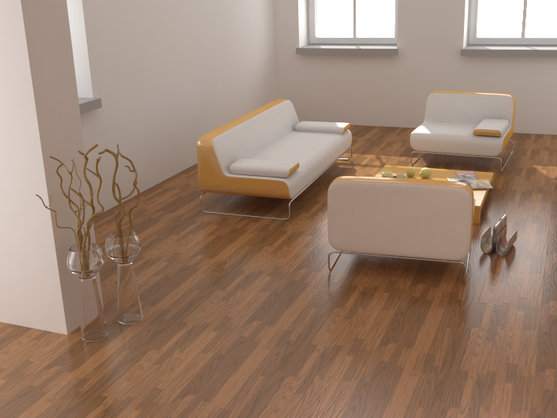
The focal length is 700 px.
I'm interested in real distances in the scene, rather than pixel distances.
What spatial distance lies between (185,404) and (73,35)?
356cm

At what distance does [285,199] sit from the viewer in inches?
247

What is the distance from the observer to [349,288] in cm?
449

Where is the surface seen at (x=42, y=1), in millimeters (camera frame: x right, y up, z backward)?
(-1213, 1063, -3573)

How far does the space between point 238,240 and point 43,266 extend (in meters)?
1.75

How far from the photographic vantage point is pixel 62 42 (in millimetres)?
3746

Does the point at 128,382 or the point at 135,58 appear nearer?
the point at 128,382

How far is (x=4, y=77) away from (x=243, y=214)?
2680mm

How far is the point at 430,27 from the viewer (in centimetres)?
849

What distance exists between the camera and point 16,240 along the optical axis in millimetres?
3944

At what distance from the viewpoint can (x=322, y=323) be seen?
4.05 m

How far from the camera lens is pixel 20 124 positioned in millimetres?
3676

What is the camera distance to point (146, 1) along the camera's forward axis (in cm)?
642

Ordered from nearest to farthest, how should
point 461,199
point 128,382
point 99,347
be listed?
point 128,382 → point 99,347 → point 461,199

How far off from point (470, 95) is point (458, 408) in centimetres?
482

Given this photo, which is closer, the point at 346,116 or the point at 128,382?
the point at 128,382

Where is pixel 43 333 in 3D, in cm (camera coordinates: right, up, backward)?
(-136, -72, -405)

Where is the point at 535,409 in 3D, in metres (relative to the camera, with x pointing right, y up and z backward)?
(1.17, -0.92, -3.21)

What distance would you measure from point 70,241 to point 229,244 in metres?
1.55

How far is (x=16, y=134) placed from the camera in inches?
146

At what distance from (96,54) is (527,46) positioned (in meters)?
5.20

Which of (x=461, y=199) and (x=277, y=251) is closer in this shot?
(x=461, y=199)

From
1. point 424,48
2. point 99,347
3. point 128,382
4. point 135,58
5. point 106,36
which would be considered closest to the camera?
point 128,382
